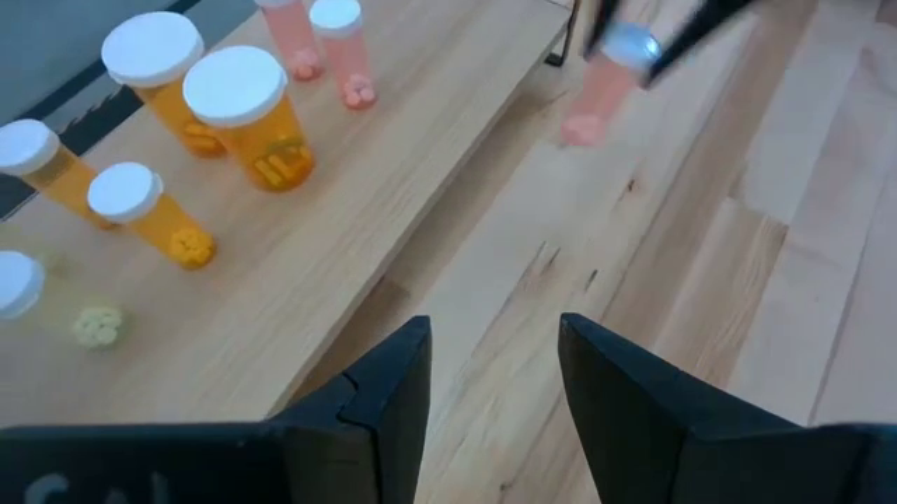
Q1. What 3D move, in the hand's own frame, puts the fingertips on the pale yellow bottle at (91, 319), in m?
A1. 0.190 m to the left, then 0.050 m down, then 0.102 m forward

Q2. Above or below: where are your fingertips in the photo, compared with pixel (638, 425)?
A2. above

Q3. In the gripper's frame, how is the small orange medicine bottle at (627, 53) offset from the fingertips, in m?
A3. 0.067 m to the right, then 0.072 m up, then 0.124 m forward

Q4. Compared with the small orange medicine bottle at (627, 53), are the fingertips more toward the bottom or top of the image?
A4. bottom

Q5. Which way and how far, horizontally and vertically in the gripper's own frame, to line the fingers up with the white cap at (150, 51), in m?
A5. 0.156 m to the left, then 0.075 m up

